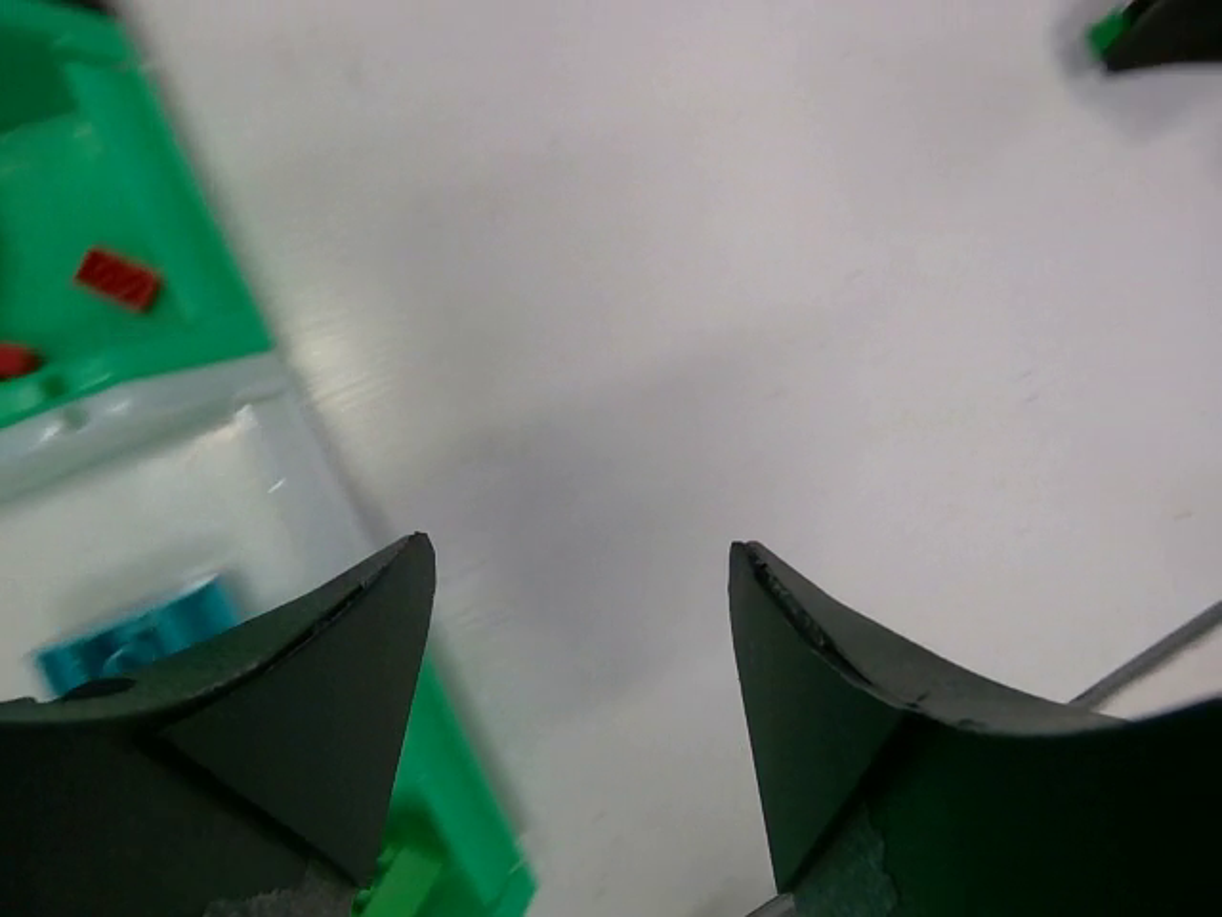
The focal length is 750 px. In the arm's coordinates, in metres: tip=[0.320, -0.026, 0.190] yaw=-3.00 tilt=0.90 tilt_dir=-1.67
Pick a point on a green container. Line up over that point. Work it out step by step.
Green container: pixel (62, 157)
Going straight down, the gripper lands at: (478, 496)
Offset right in the picture ≈ -0.154 m
Offset up in the picture ≈ 0.126 m
Picture right, in the arm's axes = (cos(yaw), sin(yaw)) = (cos(-3.00), sin(-3.00)) = (-0.990, -0.141)
Picture up, in the arm's axes = (-sin(yaw), cos(yaw)) = (0.141, -0.990)
Move = offset right * picture right + offset up * picture up = -0.154 * (-0.990, -0.141) + 0.126 * (0.141, -0.990) = (0.170, -0.103) m
Target = tip + move = (0.320, -0.026) + (0.170, -0.103) = (0.490, -0.129) m
Distance to move = sqrt(0.170^2 + (-0.103)^2) = 0.199 m
Lined up before moving (within 0.02 m)? 0.199 >= 0.02, so no
